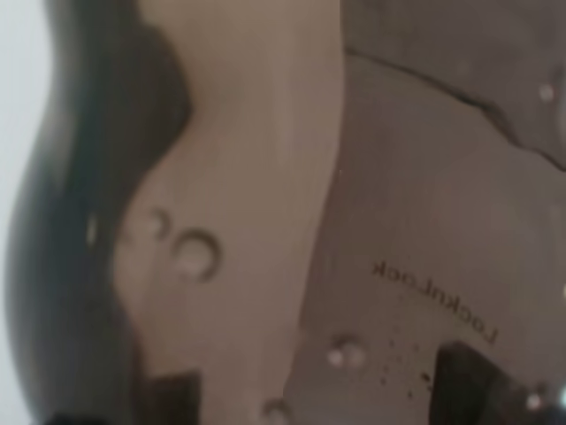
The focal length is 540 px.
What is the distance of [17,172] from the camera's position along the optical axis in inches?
8.82

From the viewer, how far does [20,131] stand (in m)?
0.218

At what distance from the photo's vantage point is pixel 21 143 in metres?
0.221

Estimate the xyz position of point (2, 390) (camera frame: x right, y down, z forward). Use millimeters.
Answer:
(-135, 85, 260)

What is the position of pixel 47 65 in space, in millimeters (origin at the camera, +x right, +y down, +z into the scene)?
(-94, -59, 215)

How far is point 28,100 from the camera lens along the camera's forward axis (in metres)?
0.215

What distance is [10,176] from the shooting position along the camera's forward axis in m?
0.222

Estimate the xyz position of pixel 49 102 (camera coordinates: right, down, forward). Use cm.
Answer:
(-9.7, -4.6, 22.3)

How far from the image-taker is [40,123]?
22.4 cm

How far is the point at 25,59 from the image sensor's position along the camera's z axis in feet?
0.677

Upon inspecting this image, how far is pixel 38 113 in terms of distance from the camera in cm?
22.1

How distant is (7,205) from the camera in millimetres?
226
